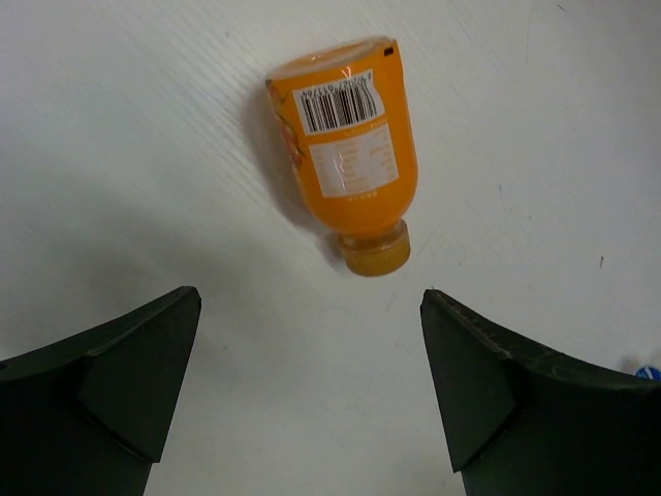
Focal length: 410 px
Distance of the orange bottle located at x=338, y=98 from the lens? Report lengths in centimetres. 16.7
If the jaws kept going straight ahead, would they pass within 2 centimeters of the orange bottle? Answer yes or no. no
